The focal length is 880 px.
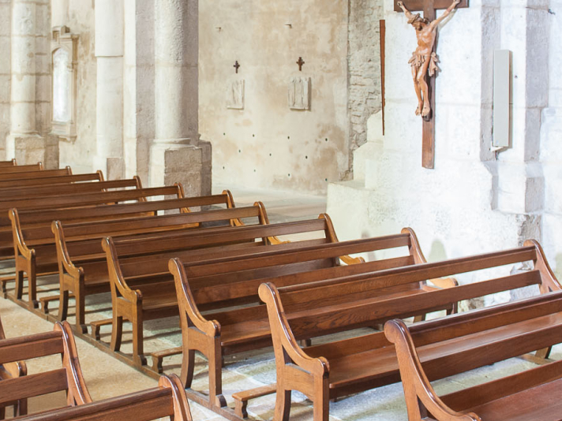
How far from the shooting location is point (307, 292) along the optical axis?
4.36 metres

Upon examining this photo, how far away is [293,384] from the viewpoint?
3.88m

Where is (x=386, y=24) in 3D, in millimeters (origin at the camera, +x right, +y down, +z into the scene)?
(780, -1390, 6662)

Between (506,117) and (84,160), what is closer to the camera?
(506,117)

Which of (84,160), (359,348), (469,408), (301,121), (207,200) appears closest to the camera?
(469,408)

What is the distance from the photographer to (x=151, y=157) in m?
9.80

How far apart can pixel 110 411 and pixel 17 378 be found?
633 mm

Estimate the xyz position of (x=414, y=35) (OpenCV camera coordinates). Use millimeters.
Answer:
(946, -1257, 6425)

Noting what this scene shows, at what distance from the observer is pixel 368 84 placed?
1368cm

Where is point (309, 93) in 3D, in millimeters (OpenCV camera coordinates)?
(470, -1953, 14758)

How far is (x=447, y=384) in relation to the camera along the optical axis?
4899 mm

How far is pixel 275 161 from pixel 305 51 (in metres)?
2.02

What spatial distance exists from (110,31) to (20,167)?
206 centimetres

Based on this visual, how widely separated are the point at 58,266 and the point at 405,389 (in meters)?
3.39

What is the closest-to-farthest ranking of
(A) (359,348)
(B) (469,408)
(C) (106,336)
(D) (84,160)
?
(B) (469,408), (A) (359,348), (C) (106,336), (D) (84,160)

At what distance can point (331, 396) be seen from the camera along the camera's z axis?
12.7 ft

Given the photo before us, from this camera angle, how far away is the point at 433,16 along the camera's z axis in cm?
619

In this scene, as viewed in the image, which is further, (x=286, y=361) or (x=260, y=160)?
(x=260, y=160)

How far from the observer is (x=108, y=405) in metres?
2.55

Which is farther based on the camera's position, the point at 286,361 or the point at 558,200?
the point at 558,200

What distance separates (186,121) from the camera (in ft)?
32.1

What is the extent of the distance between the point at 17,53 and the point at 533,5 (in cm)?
905

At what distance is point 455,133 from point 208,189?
4.40 meters
